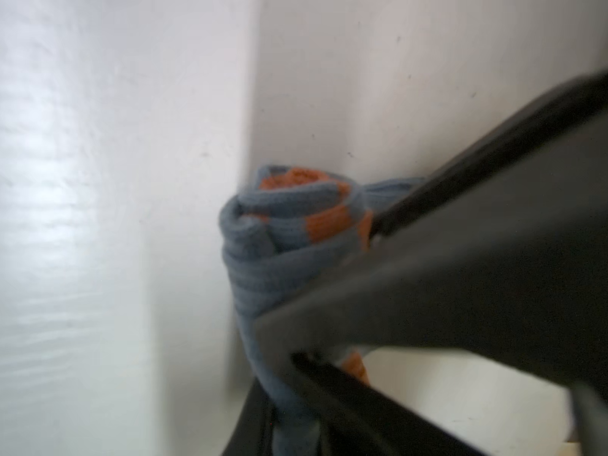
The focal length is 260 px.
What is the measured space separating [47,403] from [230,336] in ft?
0.19

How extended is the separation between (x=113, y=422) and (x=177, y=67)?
0.12m

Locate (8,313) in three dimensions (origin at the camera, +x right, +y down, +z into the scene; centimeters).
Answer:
(-8.2, 2.2, 6.7)

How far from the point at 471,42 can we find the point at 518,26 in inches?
1.18

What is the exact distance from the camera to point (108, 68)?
6.0cm

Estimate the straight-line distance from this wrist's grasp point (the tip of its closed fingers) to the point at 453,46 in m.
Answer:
0.13

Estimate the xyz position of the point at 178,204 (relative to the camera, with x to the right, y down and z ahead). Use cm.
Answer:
(-3.9, -0.7, 7.7)

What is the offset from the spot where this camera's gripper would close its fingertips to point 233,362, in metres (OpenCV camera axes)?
(-0.025, 0.004, 0.012)

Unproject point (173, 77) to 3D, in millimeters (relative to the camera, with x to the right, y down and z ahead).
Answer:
(-35, -38, 66)

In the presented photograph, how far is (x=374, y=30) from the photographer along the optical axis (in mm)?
86

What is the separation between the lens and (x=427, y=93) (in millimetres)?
104

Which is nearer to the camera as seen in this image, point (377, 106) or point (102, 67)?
point (102, 67)

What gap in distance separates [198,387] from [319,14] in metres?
0.13

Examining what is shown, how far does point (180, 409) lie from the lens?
10.3 cm

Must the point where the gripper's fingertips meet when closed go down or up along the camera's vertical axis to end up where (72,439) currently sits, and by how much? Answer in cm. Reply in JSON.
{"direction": "down", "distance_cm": 2.0}

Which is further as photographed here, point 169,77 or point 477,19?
point 477,19

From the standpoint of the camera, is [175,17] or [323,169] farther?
[323,169]

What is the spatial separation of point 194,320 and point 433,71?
0.420ft

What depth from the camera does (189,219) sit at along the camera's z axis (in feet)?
0.26

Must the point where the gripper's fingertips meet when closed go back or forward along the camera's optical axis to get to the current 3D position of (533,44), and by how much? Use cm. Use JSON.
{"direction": "forward", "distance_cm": 2.6}

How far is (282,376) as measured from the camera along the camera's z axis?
0.07 meters

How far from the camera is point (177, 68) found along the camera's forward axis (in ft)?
0.21

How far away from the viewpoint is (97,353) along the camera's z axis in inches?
3.20

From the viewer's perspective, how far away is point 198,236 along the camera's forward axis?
83mm

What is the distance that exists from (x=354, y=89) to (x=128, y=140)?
73 millimetres
